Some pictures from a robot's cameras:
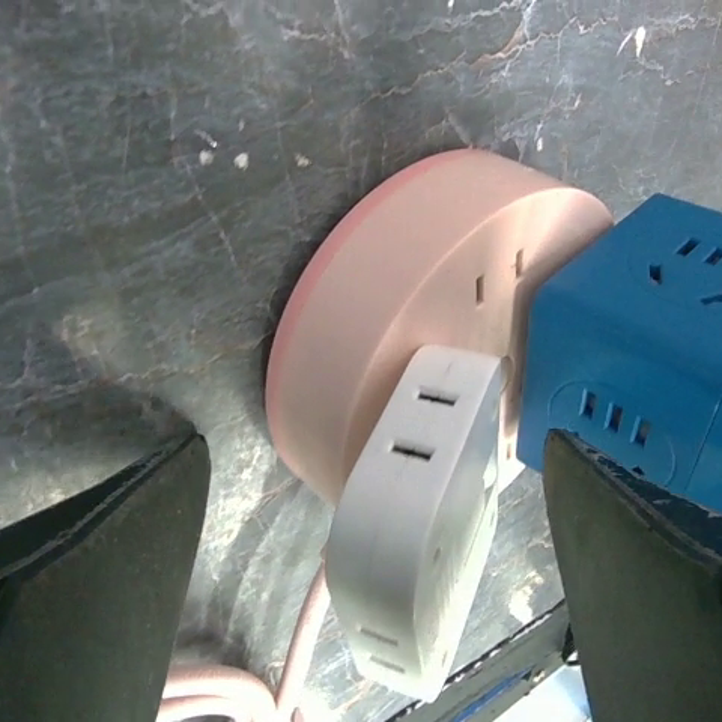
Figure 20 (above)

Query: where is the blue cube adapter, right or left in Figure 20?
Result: right
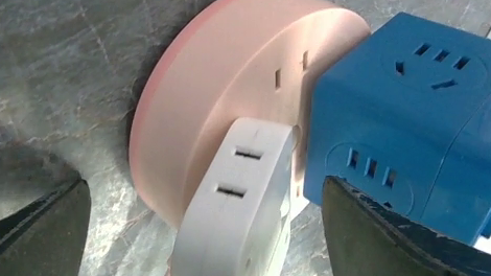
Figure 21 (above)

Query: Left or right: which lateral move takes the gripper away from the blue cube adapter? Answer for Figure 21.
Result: left
